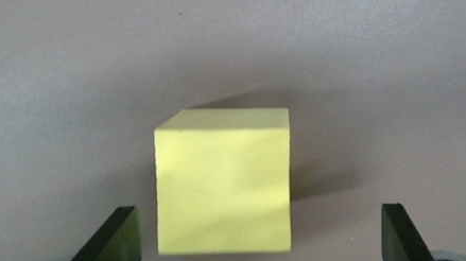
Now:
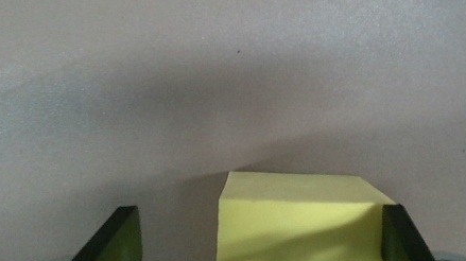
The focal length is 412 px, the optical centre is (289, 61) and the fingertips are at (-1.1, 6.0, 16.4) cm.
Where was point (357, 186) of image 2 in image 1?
[279, 116]
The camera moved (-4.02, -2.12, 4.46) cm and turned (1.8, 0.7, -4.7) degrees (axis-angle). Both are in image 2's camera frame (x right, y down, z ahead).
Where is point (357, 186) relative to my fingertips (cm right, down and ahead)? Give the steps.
Match in image 1: (279, 116)
Lens distortion: small
With the camera's turn undone = (279, 116) rotated by (-1.8, -0.7, 4.7) degrees = (269, 128)
Disparity in x = 269 − 357 = -88 px
Pixels from centre = 269 − 289 = -20 px
Depth = (focal length × move right − pixels from centre × move ahead) / disparity = (412 × (-4.02) − (-20) × 4.46) / (-88) = (-1656.24 − (-89.2)) / (-88) = -1567.04 / (-88) = 17.8 cm
Right of the camera = (x − centre x) × depth / focal length = (357 − 289) × 17.8 / 412 = 2.9 cm
Down from the camera = (y − centre y) × depth / focal length = (186 − 61) × 17.8 / 412 = 5.4 cm
Offset = (right, down, depth) − fingertips = (2.9, 5.4, 17.8) − (-1.1, 6.0, 16.4) = (4.0, -0.6, 1.4) cm
Between the fingers? maybe
